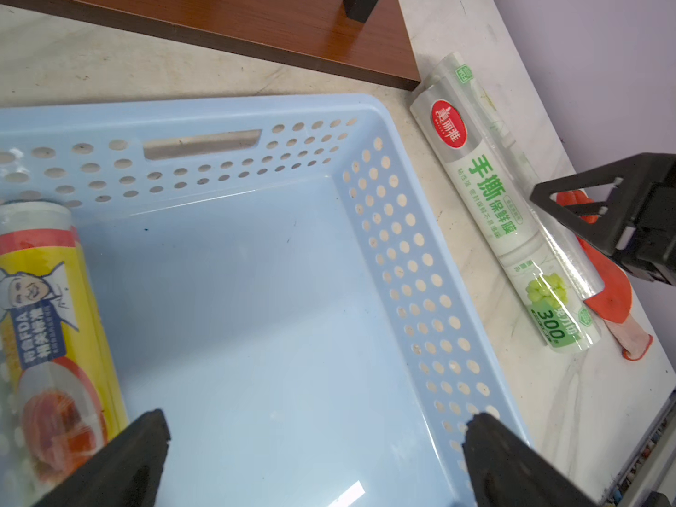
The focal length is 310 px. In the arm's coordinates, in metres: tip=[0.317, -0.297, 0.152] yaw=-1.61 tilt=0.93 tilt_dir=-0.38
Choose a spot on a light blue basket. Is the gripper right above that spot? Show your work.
Light blue basket: pixel (292, 324)
Where the gripper would land: (241, 410)
Error right in the picture: about 0.033 m
Error up in the picture: about 0.055 m
Picture right, in the arm's axes = (cos(yaw), sin(yaw)) = (cos(-1.61), sin(-1.61)) = (-0.039, -0.999)
Picture up, in the arm's axes = (-sin(yaw), cos(yaw)) = (0.999, -0.039)
Move = error right * picture right + error up * picture up = 0.033 * (-0.039, -0.999) + 0.055 * (0.999, -0.039) = (0.054, -0.035) m
New position = tip + move = (0.317, -0.297) + (0.054, -0.035) = (0.371, -0.332) m
Distance to move = sqrt(0.054^2 + (-0.035)^2) = 0.064 m
Lined up (within 0.02 m)? 0.064 >= 0.02, so no
